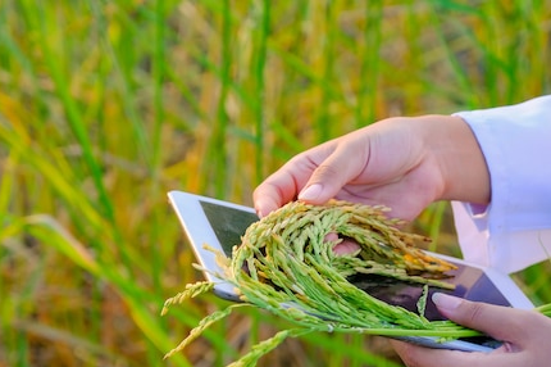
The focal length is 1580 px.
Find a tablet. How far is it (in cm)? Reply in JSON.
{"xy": [237, 217], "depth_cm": 104.4}
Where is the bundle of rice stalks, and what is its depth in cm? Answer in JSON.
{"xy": [328, 290], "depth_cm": 93.0}
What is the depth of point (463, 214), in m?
1.204
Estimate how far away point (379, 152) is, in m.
1.077
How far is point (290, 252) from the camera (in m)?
0.955
